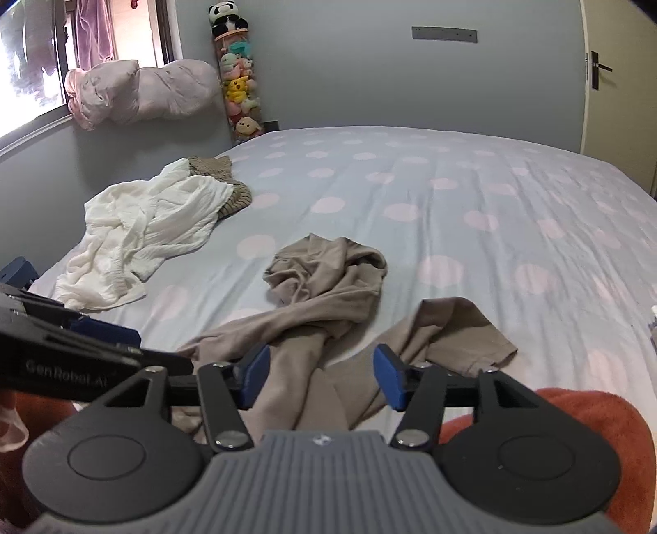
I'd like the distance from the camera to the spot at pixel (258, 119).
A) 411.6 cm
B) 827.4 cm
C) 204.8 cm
C
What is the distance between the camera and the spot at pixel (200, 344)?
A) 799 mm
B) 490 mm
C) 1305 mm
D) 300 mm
D
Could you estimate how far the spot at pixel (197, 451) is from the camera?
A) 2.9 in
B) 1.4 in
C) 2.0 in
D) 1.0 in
C
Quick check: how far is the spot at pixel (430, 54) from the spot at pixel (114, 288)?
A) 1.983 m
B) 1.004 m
A
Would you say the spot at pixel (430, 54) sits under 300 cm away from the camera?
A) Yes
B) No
A
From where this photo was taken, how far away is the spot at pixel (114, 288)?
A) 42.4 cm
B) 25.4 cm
A
